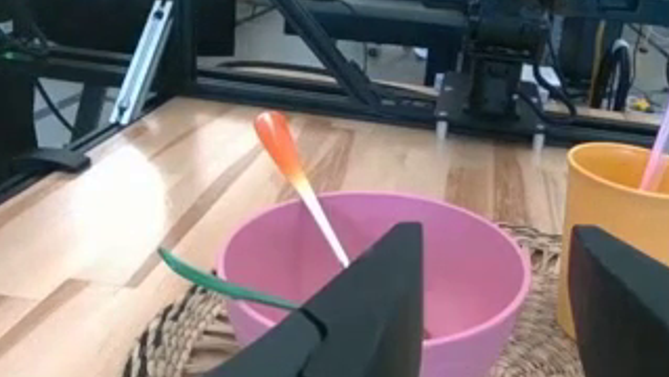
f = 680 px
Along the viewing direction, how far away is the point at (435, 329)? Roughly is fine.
~387 mm

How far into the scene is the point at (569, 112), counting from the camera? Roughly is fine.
~763 mm

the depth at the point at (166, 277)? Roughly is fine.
~449 mm

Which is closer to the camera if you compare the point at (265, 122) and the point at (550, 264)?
the point at (265, 122)

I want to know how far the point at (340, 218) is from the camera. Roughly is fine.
~394 mm

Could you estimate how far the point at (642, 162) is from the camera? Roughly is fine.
~403 mm

